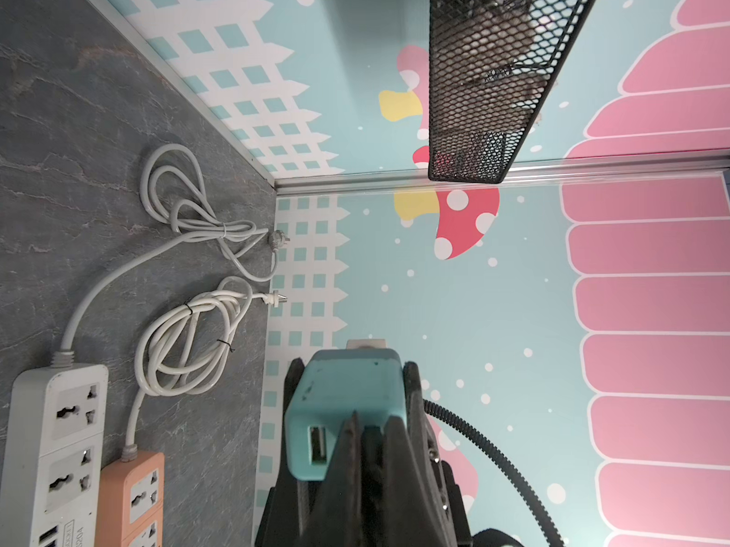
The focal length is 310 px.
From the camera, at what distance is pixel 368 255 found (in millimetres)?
705

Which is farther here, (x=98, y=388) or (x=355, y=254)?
(x=355, y=254)

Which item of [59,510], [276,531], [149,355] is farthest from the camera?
[149,355]

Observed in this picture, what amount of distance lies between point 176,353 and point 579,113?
702mm

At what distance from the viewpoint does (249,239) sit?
583mm

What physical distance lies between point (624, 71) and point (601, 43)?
0.251ft

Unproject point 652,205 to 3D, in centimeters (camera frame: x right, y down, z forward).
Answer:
(58.6, -13.1, 61.7)

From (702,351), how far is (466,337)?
41.3cm

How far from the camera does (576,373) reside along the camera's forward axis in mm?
585

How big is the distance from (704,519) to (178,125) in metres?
0.993

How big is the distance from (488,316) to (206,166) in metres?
0.568

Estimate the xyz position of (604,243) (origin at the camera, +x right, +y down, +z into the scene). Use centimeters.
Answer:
(48.7, -5.8, 62.0)

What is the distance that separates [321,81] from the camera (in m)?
0.457

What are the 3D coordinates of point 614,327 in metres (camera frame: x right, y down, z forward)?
(0.478, 0.096, 0.588)

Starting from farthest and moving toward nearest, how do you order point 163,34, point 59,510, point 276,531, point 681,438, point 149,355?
point 681,438 → point 163,34 → point 149,355 → point 59,510 → point 276,531

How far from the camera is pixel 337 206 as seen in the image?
0.742m

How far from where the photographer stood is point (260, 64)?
1.409 ft

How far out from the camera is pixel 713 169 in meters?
0.603

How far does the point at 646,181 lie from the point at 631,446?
48.5 cm

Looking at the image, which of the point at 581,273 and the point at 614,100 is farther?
the point at 581,273

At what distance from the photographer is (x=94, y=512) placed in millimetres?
276

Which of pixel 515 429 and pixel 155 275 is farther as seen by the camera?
pixel 515 429

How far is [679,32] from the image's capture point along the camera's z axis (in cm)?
37.3
